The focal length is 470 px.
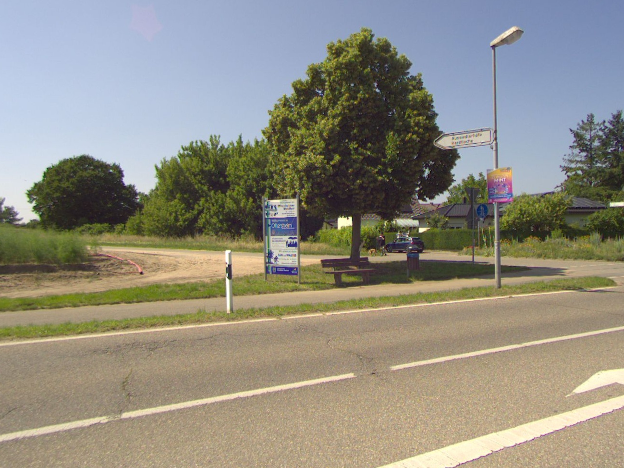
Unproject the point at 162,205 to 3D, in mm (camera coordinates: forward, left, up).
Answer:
(55559, 17922, 3214)

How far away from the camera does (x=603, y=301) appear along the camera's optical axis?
982 centimetres

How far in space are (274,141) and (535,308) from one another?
14540mm

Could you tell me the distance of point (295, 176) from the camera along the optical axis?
17002 mm

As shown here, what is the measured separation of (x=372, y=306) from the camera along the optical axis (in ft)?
28.3

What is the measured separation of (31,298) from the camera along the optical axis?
36.1 ft

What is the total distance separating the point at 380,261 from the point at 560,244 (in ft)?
42.9

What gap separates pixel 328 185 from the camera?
18.2 metres

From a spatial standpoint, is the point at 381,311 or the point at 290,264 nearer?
the point at 381,311

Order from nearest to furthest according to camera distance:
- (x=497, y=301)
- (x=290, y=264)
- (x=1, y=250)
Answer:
(x=497, y=301) → (x=290, y=264) → (x=1, y=250)

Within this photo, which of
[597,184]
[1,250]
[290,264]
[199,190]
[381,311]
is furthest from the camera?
[597,184]

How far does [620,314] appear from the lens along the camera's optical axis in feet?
27.8

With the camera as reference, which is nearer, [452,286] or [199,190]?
[452,286]

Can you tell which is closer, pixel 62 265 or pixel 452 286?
pixel 452 286

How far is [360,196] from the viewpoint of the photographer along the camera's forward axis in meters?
17.9

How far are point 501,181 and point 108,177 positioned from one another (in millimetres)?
74215

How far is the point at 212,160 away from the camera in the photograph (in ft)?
186

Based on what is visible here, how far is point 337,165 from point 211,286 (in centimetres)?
690

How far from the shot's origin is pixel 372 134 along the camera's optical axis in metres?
18.9

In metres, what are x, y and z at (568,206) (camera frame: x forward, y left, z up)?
(48.84, -25.78, 2.63)

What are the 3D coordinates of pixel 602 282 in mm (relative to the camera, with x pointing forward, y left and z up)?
(13009, -7710, -1229)

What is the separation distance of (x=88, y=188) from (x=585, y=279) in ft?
242

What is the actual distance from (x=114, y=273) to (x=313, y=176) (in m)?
8.04
